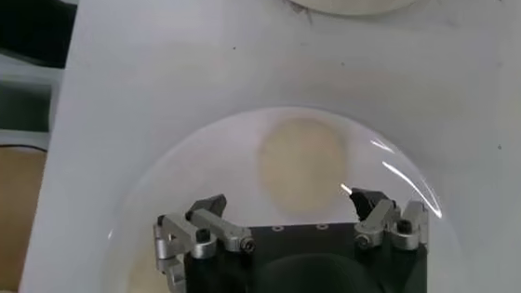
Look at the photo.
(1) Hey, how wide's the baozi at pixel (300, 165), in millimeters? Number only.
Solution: 88
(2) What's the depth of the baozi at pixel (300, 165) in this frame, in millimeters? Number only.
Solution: 296
